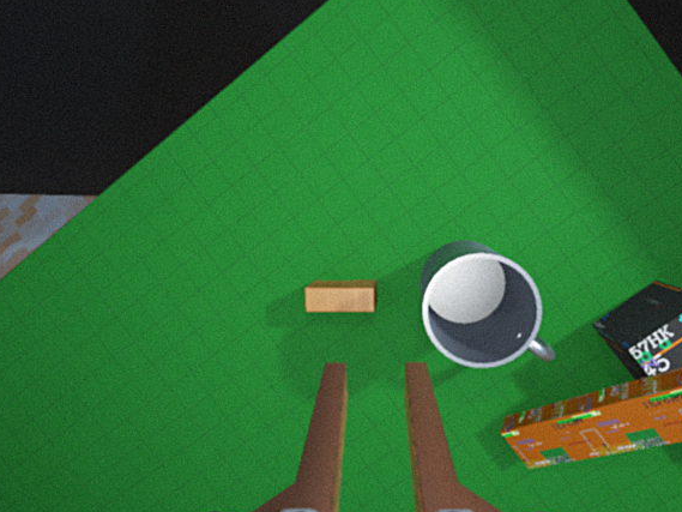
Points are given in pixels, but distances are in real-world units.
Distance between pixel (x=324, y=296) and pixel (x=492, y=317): 15.4cm
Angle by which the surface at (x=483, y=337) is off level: 90°
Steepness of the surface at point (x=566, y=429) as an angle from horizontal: 30°
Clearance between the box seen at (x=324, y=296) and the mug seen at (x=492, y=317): 4.1cm
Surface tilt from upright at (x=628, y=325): 0°
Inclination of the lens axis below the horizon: 78°
